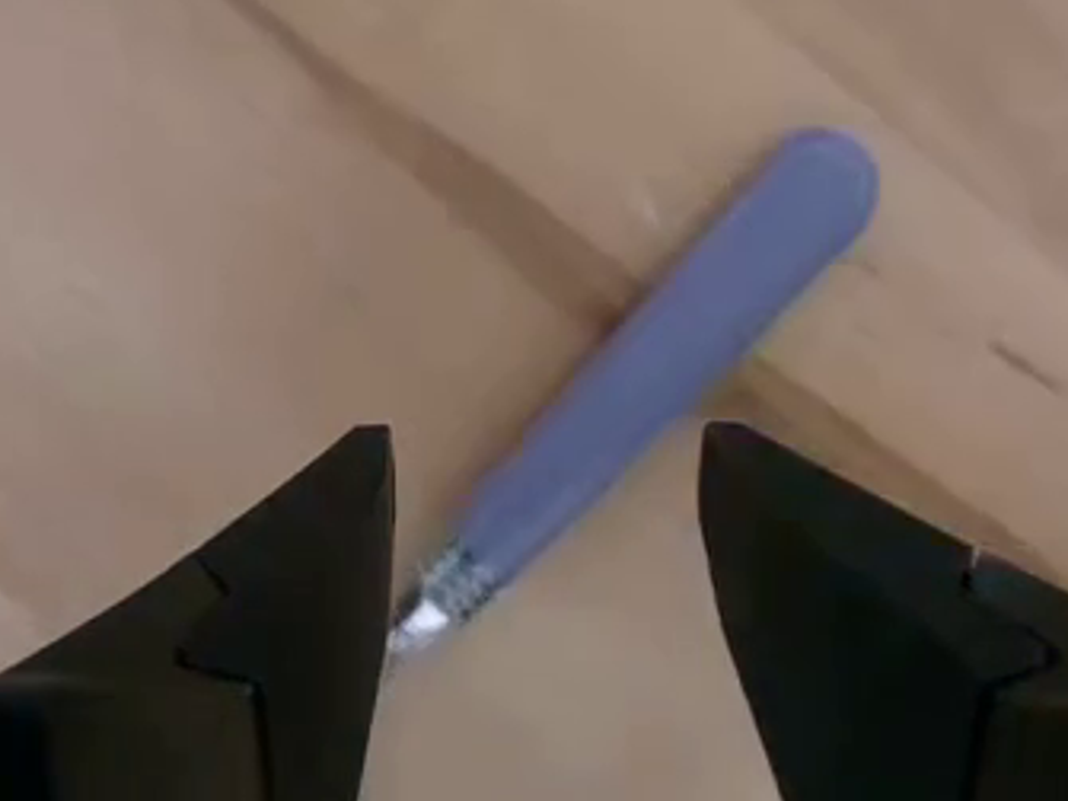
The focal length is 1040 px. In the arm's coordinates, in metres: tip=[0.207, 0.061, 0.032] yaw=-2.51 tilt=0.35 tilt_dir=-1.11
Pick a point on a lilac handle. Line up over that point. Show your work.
Lilac handle: at (680, 359)
Spot straight below the gripper: (507, 391)
Offset right in the image ≈ 0.028 m
Offset up in the image ≈ 0.006 m
Image right, in the arm's axes = (cos(yaw), sin(yaw)) = (cos(-2.51), sin(-2.51)) = (-0.807, -0.590)
Image up, in the arm's axes = (-sin(yaw), cos(yaw)) = (0.590, -0.807)
Move = offset right × image right + offset up × image up = 0.028 × (-0.807, -0.590) + 0.006 × (0.590, -0.807) = (-0.019, -0.021) m
Target = tip + move = (0.207, 0.061) + (-0.019, -0.021) = (0.188, 0.040) m
Length of the move = √((-0.019)² + (-0.021)²) = 0.028 m
Lined up before the move (within 0.02 m)? 0.028 ≥ 0.02, so no
